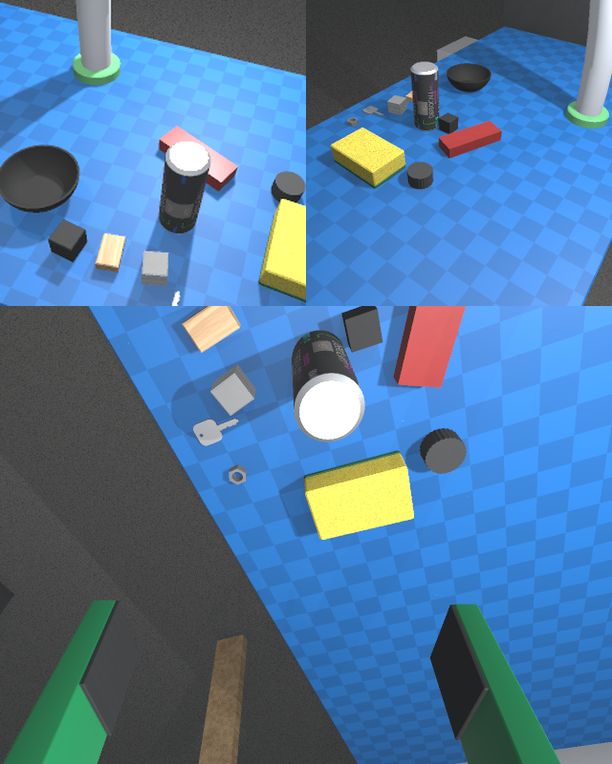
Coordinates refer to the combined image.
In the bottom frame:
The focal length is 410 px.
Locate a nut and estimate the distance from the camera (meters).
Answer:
(239, 470), 0.475 meters

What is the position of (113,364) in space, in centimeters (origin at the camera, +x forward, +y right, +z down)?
(124.6, -59.7, -52.9)

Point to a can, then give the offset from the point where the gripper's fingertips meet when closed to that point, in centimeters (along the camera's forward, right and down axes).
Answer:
[325, 388], offset (18.8, 1.9, -13.0)

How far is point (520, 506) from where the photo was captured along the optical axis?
1.764ft

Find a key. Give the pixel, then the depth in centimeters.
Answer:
(211, 430), 45.0 centimeters

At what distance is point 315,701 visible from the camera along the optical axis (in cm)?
255.0

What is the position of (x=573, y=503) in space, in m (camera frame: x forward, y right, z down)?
(0.538, 0.338, -0.040)

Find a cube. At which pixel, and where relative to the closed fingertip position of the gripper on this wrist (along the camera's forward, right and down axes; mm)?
(234, 390), offset (288, -65, -166)

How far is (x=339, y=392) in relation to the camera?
11.73 inches

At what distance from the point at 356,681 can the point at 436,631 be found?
0.190 m

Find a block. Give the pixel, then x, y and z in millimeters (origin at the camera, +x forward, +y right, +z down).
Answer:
[362, 327], at (369, 50, -185)

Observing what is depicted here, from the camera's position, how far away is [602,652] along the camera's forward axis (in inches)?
29.49

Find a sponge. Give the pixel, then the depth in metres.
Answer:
(359,495), 0.469 metres

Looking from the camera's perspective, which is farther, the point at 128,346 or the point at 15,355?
the point at 15,355

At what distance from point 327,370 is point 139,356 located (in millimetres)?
216

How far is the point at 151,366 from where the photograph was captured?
407 millimetres

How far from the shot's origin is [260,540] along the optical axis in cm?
55.7

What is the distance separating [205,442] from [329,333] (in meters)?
0.175

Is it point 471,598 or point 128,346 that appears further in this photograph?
point 471,598

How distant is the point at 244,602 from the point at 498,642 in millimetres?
1390

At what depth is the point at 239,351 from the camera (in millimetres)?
403

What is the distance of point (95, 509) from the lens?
1583mm

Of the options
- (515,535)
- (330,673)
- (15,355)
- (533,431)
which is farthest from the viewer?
(15,355)
